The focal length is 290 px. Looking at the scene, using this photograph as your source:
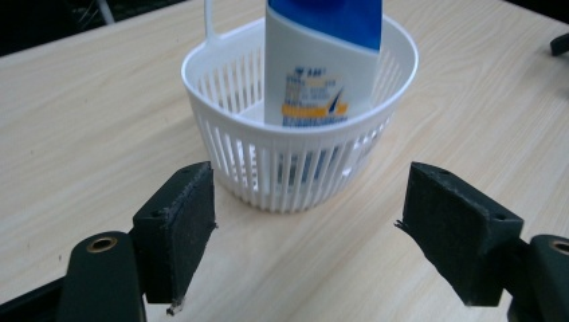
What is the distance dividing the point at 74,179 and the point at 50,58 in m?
0.189

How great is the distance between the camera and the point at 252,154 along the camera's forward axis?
0.571ft

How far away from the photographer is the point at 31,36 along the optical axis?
4.032ft

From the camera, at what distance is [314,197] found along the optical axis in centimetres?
21.2

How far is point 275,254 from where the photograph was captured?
0.686 ft

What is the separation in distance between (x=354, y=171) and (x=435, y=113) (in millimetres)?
158

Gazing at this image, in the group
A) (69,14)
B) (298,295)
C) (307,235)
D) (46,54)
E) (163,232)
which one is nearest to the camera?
(163,232)

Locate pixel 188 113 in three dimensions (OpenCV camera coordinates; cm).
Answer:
(-9.5, -4.8, 28.9)

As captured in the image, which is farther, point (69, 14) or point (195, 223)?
point (69, 14)

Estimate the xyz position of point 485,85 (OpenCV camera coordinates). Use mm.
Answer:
(242, -92, 349)

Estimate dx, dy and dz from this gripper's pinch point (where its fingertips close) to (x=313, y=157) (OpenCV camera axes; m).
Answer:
(0.007, -0.010, 0.056)

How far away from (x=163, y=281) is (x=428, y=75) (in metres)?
0.374

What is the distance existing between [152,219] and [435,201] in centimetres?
7.5

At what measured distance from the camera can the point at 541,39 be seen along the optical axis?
423 millimetres

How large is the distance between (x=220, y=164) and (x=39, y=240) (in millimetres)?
142

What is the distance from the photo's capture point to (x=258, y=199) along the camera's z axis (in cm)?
21.4

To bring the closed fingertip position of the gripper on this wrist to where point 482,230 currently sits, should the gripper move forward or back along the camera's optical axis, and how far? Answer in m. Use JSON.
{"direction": "back", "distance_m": 0.046}

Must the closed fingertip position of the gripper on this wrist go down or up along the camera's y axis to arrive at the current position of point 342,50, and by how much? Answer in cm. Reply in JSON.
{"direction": "up", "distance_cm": 6.1}

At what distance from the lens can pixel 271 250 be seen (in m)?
0.211

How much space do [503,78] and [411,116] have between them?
15.8 cm

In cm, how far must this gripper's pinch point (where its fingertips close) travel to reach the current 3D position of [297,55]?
6.6

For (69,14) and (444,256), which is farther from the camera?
(69,14)

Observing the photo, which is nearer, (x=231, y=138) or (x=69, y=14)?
(x=231, y=138)

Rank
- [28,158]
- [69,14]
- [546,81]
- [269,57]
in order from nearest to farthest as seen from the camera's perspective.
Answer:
[269,57] → [28,158] → [546,81] → [69,14]

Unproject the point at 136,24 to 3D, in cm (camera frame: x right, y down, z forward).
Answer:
(-19.7, -18.1, 38.4)

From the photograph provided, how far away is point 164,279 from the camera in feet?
0.225

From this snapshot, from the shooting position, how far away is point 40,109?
11.12 inches
